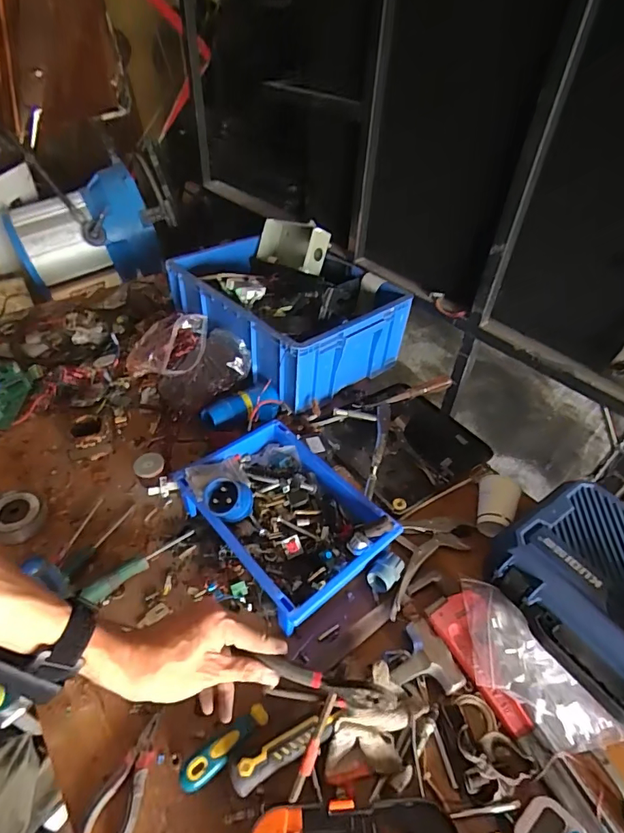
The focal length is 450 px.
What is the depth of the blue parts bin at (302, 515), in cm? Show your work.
Edge pixels: (223, 447), (345, 587)
True size ~ 29.2 cm
Size in the image = sqrt((345 - 223)**2 + (587 - 447)**2) = 186 px
Depth = focal length * true size / size in the image = 450 * 29.2 / 186 = 70.6 cm
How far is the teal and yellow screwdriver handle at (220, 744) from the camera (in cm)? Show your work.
Edge pixels: (180, 787), (266, 710)
True size ~ 13.3 cm
Size in the image = sqrt((266 - 180)**2 + (787 - 710)**2) = 115 px
Depth = focal length * true size / size in the image = 450 * 13.3 / 115 = 52.0 cm
